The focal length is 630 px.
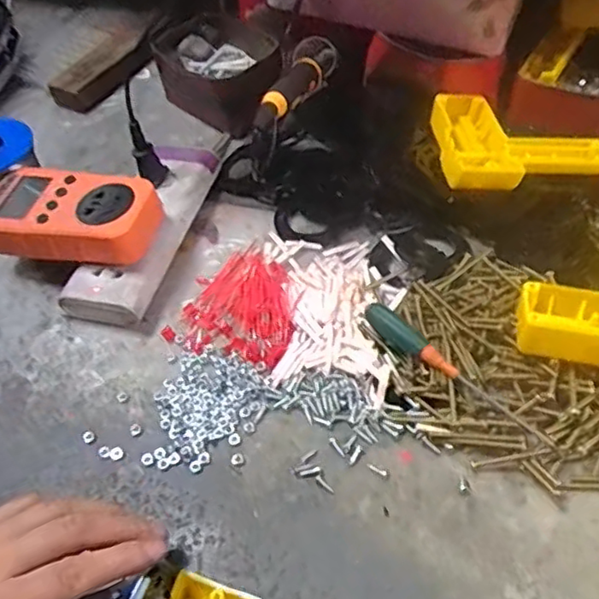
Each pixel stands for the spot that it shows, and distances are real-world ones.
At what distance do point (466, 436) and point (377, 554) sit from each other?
0.091 metres

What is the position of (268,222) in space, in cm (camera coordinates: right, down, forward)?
(-2.5, -6.3, 51.6)

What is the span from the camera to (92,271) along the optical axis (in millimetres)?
456

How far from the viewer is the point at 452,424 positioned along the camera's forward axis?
0.391 metres

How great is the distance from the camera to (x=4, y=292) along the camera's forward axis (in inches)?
18.93

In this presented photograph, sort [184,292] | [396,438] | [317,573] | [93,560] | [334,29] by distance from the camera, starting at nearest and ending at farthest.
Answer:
[93,560]
[317,573]
[396,438]
[184,292]
[334,29]

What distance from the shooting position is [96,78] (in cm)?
62.5

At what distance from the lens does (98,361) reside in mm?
440

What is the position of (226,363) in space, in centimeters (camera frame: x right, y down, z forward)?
(-5.0, 4.4, 43.1)

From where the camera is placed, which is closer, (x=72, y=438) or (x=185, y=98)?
(x=72, y=438)

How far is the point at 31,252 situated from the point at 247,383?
18.7cm

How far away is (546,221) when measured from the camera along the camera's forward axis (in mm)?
459

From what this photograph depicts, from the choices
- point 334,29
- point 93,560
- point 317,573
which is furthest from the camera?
point 334,29

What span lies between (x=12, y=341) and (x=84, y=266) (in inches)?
2.87

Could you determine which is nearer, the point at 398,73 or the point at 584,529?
the point at 584,529

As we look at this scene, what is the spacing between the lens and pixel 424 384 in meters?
0.405

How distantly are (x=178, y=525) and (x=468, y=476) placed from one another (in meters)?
0.174

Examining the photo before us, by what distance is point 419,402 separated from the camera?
0.402 metres

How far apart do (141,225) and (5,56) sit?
0.996 ft

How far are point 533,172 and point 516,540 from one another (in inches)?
10.61

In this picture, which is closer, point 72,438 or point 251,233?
point 72,438

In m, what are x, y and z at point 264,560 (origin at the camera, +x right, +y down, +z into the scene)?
(-0.020, 0.146, 0.352)

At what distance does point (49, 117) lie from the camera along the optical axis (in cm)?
59.3
